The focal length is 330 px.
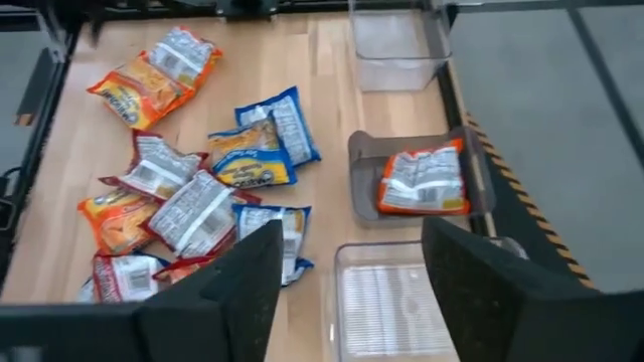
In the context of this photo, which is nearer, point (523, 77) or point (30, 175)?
point (30, 175)

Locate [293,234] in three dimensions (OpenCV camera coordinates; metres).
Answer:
(-0.039, 0.080, 0.469)

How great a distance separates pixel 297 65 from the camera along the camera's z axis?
63.4 cm

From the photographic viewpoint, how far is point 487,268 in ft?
0.228

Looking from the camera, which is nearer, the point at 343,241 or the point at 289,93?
the point at 343,241

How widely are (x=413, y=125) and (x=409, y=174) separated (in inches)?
4.99

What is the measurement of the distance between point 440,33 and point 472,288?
657 mm

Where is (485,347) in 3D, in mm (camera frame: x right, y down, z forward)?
(37, 38, 72)

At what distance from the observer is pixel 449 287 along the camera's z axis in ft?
0.285

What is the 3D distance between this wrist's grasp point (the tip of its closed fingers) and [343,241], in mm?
407

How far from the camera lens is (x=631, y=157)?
1456mm

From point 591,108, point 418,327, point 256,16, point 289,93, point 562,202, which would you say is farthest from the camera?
point 591,108

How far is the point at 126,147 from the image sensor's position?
22.31 inches

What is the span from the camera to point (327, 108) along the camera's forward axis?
59.9cm

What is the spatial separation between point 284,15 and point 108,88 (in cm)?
37.0

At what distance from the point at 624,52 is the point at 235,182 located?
2.167 m

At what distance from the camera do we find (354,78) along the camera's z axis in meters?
0.623

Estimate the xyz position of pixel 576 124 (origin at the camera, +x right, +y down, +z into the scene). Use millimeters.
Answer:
(1205, -257, 1519)

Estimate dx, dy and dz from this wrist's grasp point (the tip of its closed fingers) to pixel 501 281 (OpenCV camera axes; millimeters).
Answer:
(26, 2, -44)

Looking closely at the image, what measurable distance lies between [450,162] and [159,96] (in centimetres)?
50.5

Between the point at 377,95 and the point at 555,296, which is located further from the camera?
the point at 377,95

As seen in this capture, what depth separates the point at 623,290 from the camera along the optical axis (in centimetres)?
125.2

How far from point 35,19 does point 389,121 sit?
74.0 cm

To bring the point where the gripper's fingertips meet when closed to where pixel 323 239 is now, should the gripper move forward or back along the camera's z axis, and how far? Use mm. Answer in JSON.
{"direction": "forward", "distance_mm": 399}

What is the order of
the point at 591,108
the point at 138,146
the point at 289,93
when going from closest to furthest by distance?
the point at 138,146 < the point at 289,93 < the point at 591,108

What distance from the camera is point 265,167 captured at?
19.50 inches

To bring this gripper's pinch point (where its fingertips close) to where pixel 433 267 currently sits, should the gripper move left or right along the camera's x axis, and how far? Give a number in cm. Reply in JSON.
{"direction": "right", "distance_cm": 2.3}
